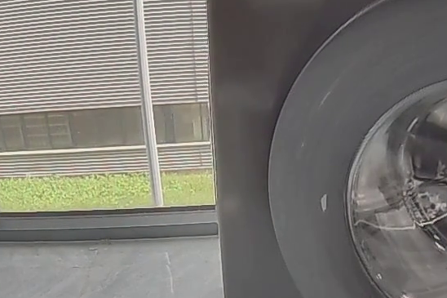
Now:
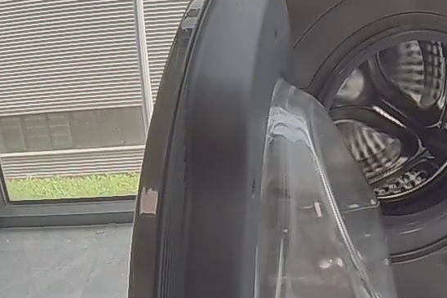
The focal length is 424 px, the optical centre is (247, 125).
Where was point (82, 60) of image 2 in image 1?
[76, 64]
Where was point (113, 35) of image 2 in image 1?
[111, 35]
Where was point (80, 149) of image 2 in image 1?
[73, 159]
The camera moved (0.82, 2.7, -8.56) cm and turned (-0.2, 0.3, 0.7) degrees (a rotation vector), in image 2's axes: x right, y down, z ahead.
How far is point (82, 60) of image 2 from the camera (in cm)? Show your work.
In image 1: (76, 64)
Lens distortion: too large to triangulate
Estimated depth ≈ 117.9 cm
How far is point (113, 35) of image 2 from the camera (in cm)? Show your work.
In image 1: (111, 35)
Lens distortion: too large to triangulate
Estimated depth ≈ 116.4 cm
